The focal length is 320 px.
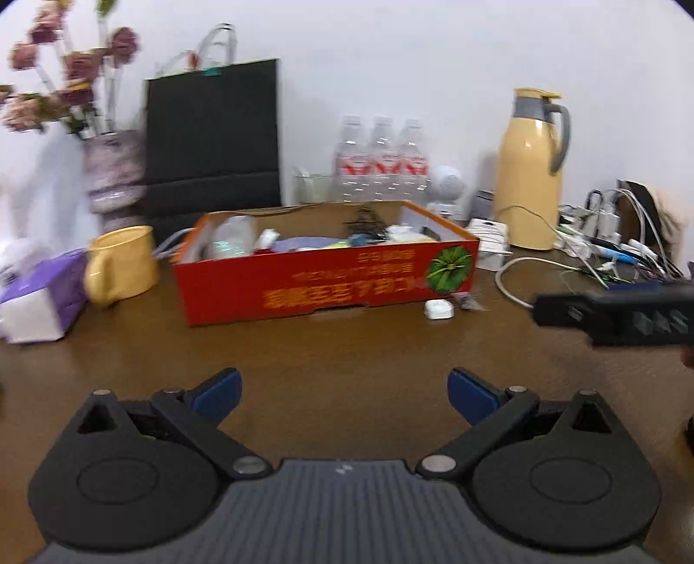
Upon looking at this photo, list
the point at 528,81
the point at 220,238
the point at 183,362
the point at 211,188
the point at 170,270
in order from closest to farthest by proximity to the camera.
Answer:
the point at 183,362, the point at 220,238, the point at 170,270, the point at 211,188, the point at 528,81

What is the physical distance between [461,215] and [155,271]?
663 millimetres

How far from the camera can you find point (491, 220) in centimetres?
59.6

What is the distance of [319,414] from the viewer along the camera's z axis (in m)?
0.215

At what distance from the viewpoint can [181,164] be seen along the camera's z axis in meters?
0.480

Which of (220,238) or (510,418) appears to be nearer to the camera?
(510,418)

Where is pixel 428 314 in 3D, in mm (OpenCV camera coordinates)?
(87, 25, 331)

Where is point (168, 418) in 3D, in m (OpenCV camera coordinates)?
(-0.048, 0.035, 0.074)

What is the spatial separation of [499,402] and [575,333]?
0.291 m

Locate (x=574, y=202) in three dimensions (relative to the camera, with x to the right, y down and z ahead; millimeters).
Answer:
(675, -260, 761)

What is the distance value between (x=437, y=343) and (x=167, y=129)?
21.14 inches

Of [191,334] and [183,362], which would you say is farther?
[191,334]

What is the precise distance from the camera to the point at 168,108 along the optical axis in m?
0.435

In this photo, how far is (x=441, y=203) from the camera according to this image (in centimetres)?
66.0

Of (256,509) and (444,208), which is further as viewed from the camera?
(444,208)

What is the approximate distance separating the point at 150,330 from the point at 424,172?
22.27 inches

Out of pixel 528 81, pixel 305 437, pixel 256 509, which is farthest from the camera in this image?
pixel 528 81

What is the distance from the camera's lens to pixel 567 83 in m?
0.604

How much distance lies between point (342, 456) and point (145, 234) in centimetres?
37.3

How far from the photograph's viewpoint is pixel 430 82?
58.4cm

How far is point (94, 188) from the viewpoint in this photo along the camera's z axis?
0.441 meters

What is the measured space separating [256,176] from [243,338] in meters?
0.328

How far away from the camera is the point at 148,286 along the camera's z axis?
15.23 inches
